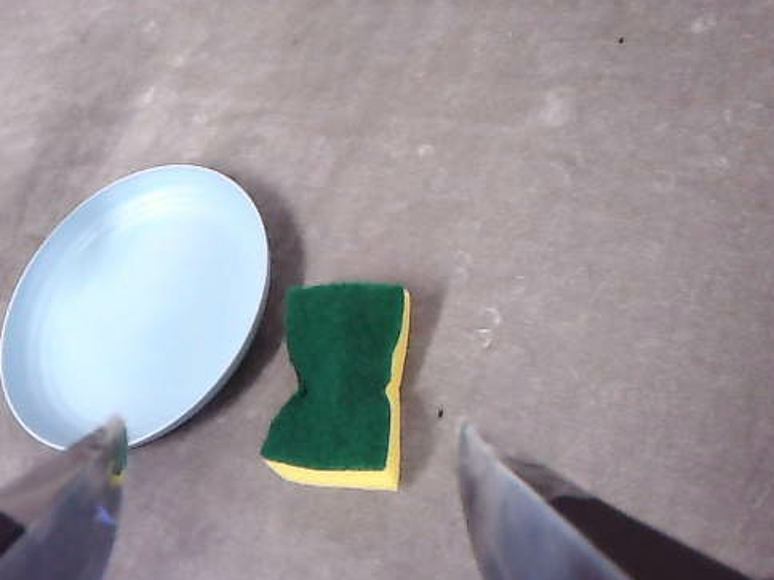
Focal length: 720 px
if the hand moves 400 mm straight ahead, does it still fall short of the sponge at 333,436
no

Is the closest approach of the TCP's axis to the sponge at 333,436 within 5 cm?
no

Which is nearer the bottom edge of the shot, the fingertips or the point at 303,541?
the point at 303,541

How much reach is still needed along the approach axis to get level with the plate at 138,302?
32.6 cm

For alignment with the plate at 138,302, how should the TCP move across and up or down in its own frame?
left: 10.2 cm, down: 10.1 cm

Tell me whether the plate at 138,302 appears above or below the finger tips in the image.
above

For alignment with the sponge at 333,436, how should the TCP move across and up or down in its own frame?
right: 1.9 cm, down: 11.4 cm

